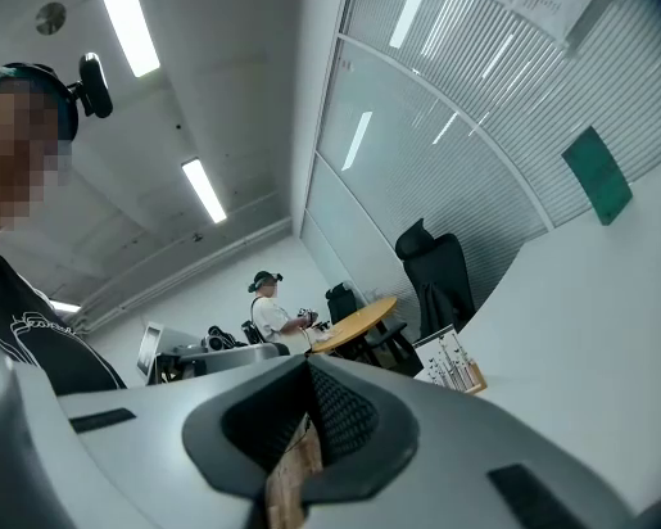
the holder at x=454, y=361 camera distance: 1.1ft
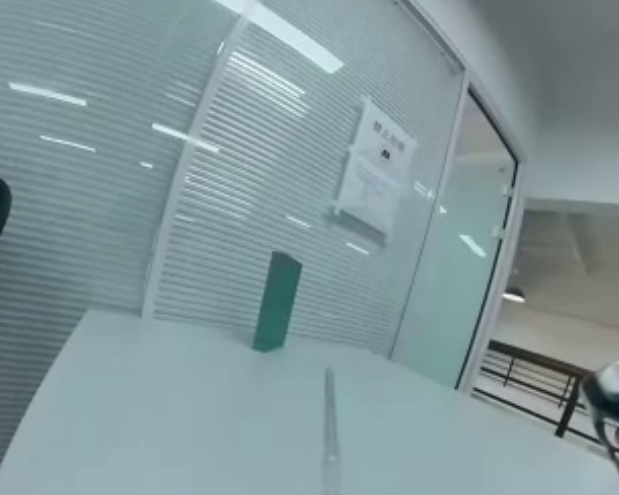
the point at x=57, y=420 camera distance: 0.7ft
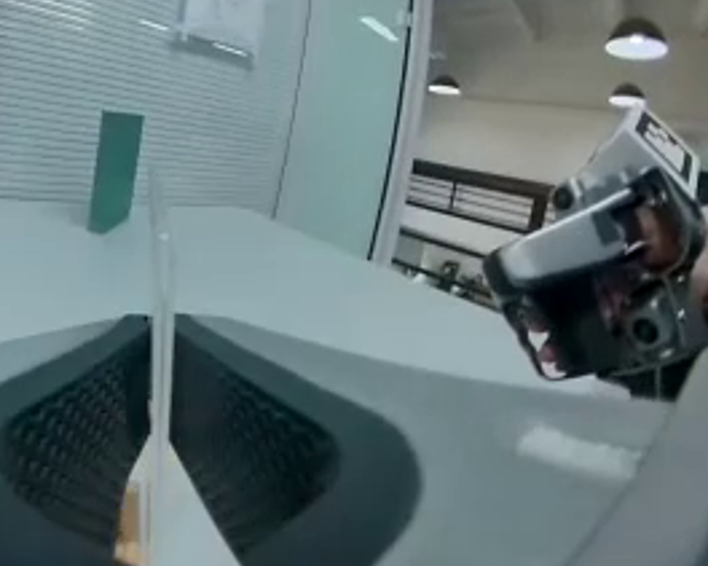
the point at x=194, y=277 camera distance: 2.2ft
